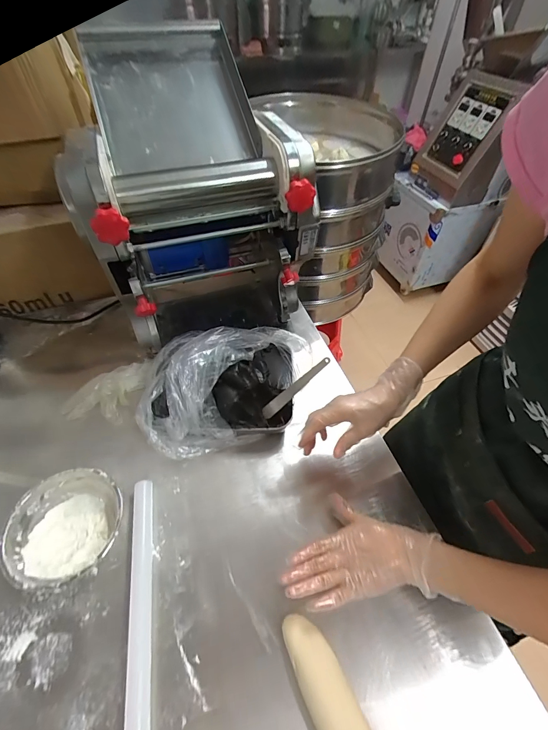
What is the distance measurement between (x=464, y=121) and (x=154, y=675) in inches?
77.92

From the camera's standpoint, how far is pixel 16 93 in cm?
54.9

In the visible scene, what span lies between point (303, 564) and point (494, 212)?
1865 mm

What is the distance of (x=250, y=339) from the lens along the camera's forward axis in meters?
0.59

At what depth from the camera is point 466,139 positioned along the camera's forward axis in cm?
141.6

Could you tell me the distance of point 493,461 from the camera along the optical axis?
405 mm

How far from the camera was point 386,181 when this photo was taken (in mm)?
854

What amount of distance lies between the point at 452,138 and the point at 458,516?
5.411 ft

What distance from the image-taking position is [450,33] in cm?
146.6

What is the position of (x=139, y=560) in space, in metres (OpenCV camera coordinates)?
(-0.187, 0.272, 0.461)

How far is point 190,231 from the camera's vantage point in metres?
0.52

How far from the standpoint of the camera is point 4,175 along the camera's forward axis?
621 millimetres

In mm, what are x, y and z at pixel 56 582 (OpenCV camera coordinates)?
(-267, 268, 406)

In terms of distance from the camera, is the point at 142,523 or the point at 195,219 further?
the point at 195,219

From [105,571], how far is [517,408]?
0.55 metres

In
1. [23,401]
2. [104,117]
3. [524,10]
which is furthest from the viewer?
[524,10]

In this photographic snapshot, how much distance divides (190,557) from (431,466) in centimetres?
41.6

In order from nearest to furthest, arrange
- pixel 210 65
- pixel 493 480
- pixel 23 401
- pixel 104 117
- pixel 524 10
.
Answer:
1. pixel 493 480
2. pixel 104 117
3. pixel 210 65
4. pixel 23 401
5. pixel 524 10

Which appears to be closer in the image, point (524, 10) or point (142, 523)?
point (142, 523)

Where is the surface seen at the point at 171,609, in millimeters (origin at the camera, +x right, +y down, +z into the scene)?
(-132, 314, 425)

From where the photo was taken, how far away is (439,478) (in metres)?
0.55

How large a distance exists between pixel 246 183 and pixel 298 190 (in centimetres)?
9.3

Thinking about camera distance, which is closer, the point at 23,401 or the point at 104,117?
the point at 104,117
